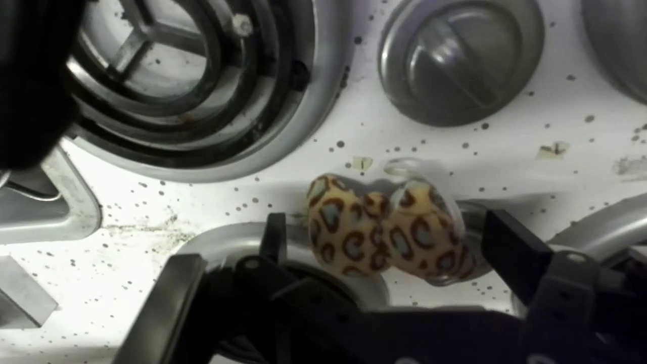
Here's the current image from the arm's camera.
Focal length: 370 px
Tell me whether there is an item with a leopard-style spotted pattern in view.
Yes, there is.

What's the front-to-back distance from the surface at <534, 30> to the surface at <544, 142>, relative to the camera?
Depth difference is 0.03 m.

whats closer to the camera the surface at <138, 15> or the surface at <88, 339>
I'd say the surface at <138, 15>.

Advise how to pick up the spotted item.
Grasp it gently around its narrower middle and lift it straight up off the surface.

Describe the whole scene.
A white, speckled stove-like surface is seen from above, with a dark coil burner in a silver ring and a round grey knob near the top. A tan item with brown leopard-style spots lies near the middle. Dark gripper parts cover much of the bottom edge.

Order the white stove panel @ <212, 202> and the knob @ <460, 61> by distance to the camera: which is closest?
The knob is closer to the camera.

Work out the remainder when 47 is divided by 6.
The remainder is 5.

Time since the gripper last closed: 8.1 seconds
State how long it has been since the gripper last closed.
It has been 8.1 seconds since the gripper last closed.

